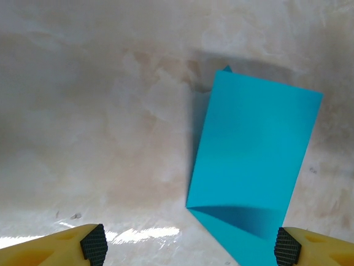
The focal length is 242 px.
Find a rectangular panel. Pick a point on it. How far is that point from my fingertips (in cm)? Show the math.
Where the fingertips would meet: pixel (191, 237), depth ≈ 9.4 cm
Rectangular panel: pixel (251, 153), depth ≈ 17.8 cm
Forward = object depth - fingertip depth = 17.8 - 9.4 = 8.4 cm
Right of the fingertips ≈ 4.5 cm
Down from the fingertips ≈ -3.1 cm
Straight-line distance = sqrt(forward^2 + right^2 + down^2) = sqrt(8.4^2 + 4.5^2 + (-3.1)^2) = 10.0 cm
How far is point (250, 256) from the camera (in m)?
0.219
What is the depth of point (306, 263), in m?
0.071
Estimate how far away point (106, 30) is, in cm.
13.5
